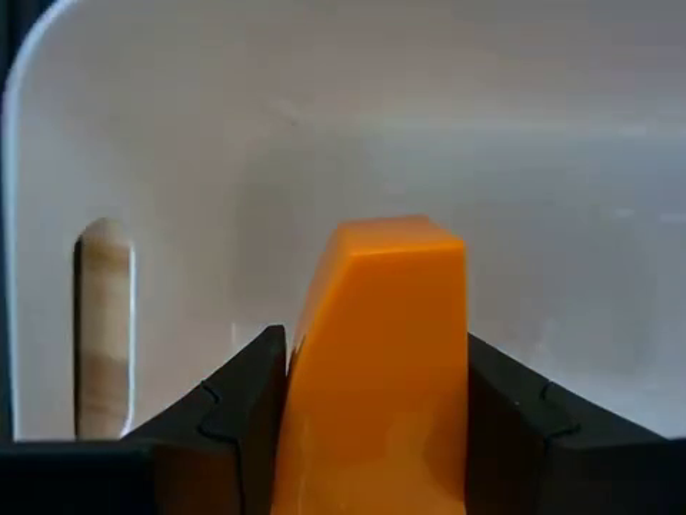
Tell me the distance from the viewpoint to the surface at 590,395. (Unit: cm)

about 13.9 centimetres

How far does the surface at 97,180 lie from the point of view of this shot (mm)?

about 168 millimetres

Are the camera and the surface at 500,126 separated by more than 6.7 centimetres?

yes

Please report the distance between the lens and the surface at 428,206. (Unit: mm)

about 145 millimetres

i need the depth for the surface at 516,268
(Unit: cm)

about 14.1 centimetres

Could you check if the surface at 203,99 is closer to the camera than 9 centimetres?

no

